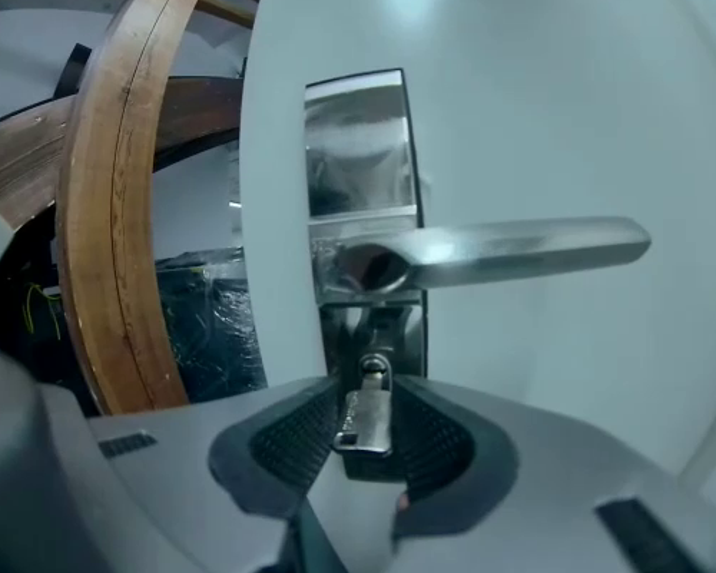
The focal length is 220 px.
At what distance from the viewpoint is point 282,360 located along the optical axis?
155 mm

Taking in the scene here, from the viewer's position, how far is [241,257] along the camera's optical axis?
0.715 meters

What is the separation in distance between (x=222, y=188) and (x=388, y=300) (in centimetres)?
249.0

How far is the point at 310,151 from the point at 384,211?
6.1cm

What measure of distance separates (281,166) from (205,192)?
2446 millimetres

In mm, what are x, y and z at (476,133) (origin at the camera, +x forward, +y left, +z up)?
(99, -69, 89)

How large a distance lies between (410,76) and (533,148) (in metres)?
0.089

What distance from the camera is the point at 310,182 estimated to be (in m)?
0.120

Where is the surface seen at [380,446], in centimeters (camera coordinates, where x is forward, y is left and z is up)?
(9.1, -1.0, -7.6)

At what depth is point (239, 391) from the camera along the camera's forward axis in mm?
752

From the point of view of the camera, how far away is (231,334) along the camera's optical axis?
708 millimetres

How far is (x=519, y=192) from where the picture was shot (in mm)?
101

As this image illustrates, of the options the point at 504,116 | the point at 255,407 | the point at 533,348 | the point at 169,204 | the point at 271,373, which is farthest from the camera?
the point at 169,204

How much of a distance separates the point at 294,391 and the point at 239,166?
0.497 ft

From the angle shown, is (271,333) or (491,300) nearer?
(491,300)

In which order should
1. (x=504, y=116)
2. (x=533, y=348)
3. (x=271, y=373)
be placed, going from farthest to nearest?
(x=271, y=373)
(x=533, y=348)
(x=504, y=116)

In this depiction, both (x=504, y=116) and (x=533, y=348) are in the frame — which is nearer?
(x=504, y=116)

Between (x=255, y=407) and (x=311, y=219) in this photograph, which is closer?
(x=255, y=407)

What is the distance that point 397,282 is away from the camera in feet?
0.268

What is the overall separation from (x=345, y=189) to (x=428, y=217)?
5.0 cm

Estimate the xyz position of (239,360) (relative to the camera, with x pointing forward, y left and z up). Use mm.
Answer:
(730, 432, -275)

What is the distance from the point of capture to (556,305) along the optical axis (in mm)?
108

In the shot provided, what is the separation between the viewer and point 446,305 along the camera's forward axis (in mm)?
123
